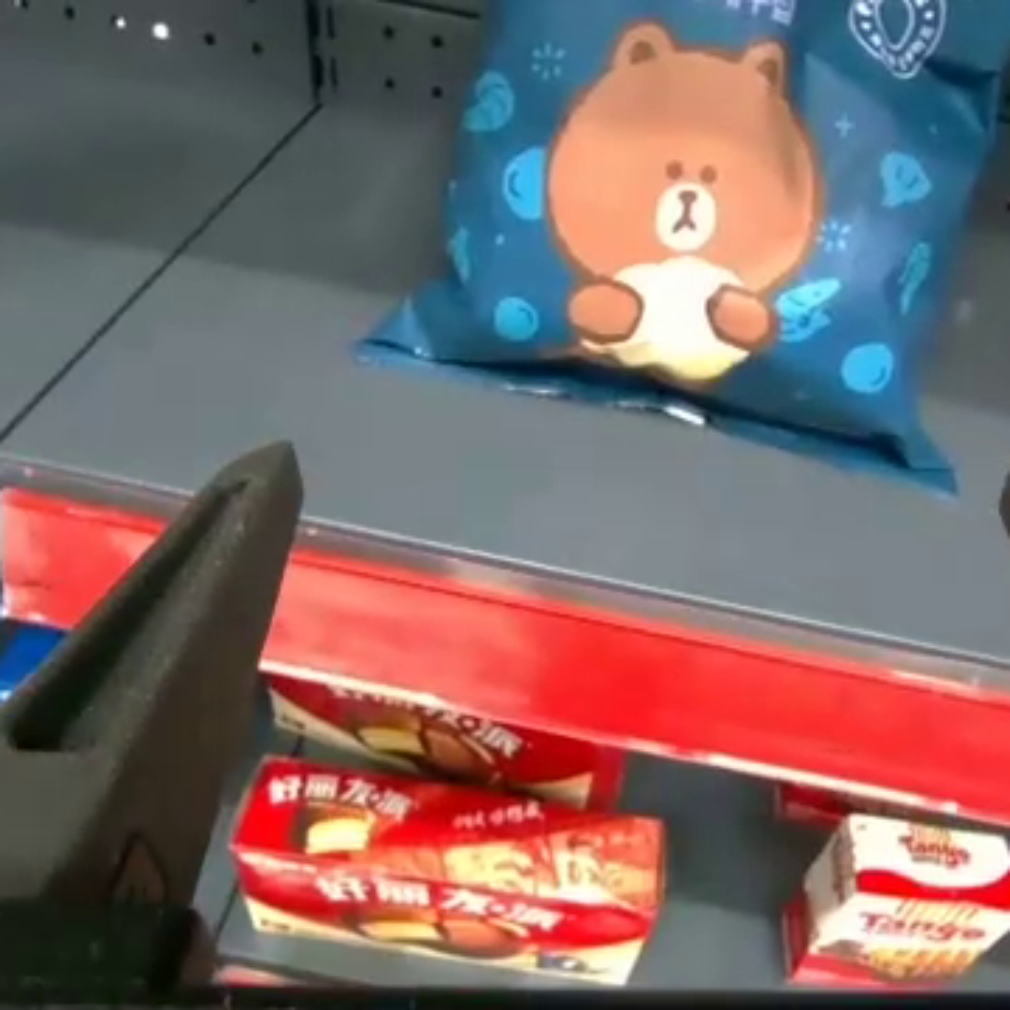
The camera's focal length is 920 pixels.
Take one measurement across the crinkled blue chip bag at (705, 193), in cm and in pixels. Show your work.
True size ≈ 16.7 cm
Edges: (457, 150), (957, 238)
Size in the image = √((957 − 457)² + (238 − 150)²) = 508 px
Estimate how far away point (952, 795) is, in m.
0.278
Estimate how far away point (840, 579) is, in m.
0.281
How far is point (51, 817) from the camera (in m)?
0.067
